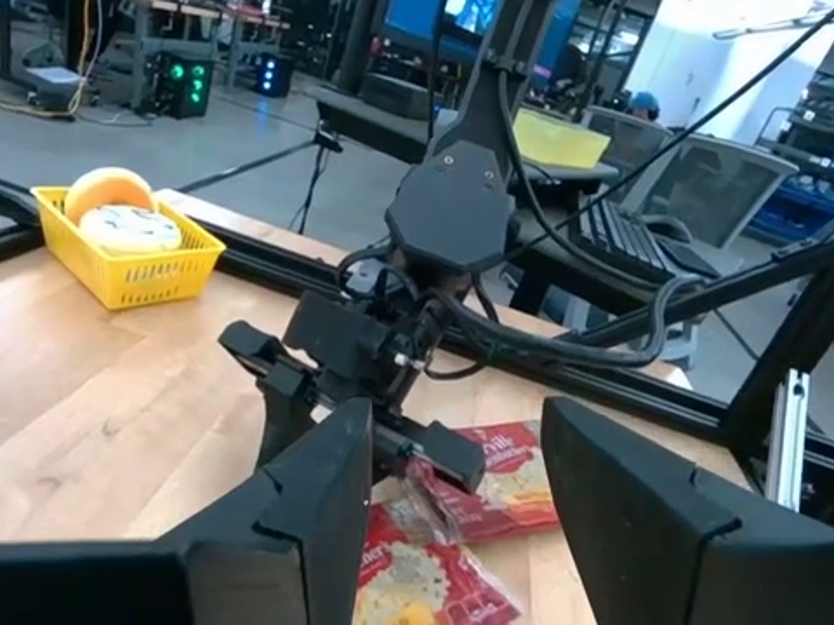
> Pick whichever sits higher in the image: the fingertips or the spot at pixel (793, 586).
In the image, the fingertips appear higher than the spot at pixel (793, 586).
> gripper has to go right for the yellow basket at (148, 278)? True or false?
False
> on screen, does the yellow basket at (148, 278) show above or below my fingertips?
In the photo, the yellow basket at (148, 278) is above the fingertips.
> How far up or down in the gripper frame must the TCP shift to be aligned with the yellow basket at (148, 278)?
The TCP, moving up or down in the gripper's frame to center on the yellow basket at (148, 278), needs to go 7.4 cm down.
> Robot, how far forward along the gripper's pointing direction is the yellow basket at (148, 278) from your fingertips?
Measured along the approach axis, the fingertips are short of the yellow basket at (148, 278) by 35.9 cm.
